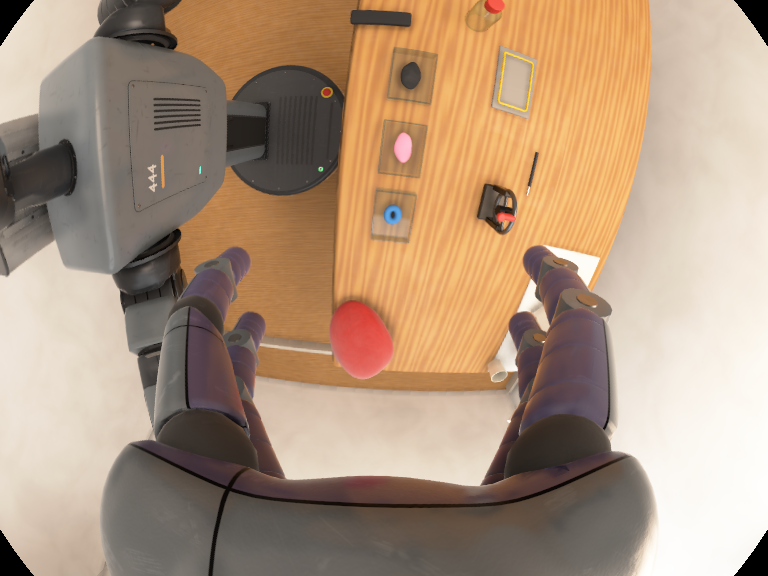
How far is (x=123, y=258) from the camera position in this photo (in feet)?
0.726

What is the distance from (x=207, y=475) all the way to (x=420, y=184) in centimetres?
69.3

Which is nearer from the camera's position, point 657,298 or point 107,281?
point 657,298

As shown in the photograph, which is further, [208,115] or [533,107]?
[533,107]

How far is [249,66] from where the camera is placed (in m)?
0.954

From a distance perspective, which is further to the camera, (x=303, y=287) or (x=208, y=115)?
(x=303, y=287)

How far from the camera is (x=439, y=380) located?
2.176 meters

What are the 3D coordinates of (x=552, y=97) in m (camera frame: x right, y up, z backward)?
(0.447, 0.505, -0.503)

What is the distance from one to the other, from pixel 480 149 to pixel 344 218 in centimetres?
39.5

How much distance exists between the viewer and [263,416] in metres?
1.812

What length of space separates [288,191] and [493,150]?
863mm

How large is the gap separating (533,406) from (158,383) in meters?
0.086

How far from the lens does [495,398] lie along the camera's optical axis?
2.216 meters

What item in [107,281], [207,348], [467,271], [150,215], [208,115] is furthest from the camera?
[107,281]

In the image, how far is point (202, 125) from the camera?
0.304 m

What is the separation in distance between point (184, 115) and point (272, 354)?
1983mm

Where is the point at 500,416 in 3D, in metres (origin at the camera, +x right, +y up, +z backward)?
(1.011, -1.115, -2.045)

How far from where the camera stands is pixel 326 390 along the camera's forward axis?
84.08 inches

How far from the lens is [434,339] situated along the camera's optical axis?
922 mm

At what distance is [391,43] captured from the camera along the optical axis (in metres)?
0.454

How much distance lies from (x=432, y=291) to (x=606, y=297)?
4.199 feet

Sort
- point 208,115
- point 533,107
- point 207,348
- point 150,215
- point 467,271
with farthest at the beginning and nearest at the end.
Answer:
point 467,271, point 533,107, point 208,115, point 150,215, point 207,348

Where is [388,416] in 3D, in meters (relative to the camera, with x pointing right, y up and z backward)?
(0.035, -1.013, -1.994)
